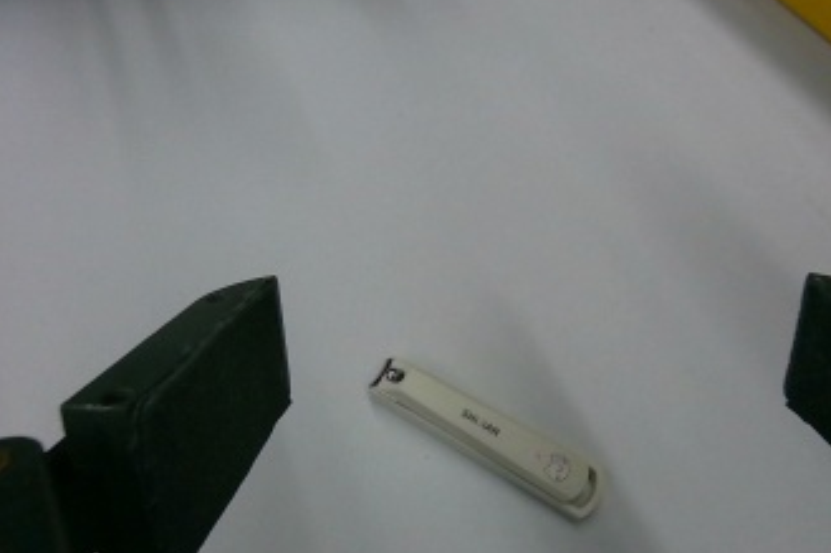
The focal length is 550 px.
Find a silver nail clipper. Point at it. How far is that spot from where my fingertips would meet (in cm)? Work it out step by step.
Where the fingertips would meet: at (529, 294), depth ≈ 11.2 cm
Silver nail clipper: at (491, 443), depth ≈ 15.3 cm
Ahead = object depth − fingertip depth = 15.3 − 11.2 = 4.1 cm
Right of the fingertips ≈ -0.7 cm
Down from the fingertips ≈ 4.4 cm
Distance = √(ahead² + right² + down²) = √(4.1² + (-0.7)² + 4.4²) = 6.1 cm
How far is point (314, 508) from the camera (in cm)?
15.0
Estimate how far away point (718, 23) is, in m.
0.270
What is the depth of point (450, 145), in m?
0.222
